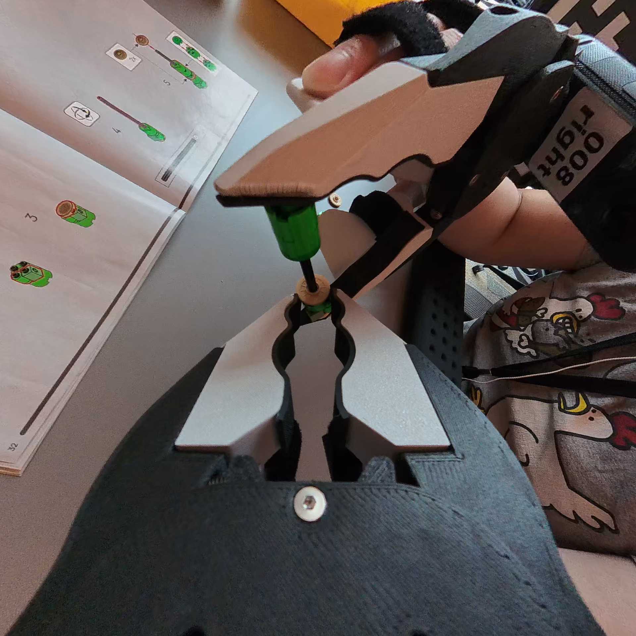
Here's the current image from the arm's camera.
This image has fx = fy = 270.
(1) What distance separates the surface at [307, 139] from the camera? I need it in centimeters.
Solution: 6.9 cm
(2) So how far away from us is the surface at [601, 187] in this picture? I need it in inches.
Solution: 4.6 in
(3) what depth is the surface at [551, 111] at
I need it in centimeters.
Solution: 12.2 cm
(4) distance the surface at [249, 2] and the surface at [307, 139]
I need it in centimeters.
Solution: 45.3 cm
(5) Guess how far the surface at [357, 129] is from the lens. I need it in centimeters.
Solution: 7.1 cm
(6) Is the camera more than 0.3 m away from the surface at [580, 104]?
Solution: no
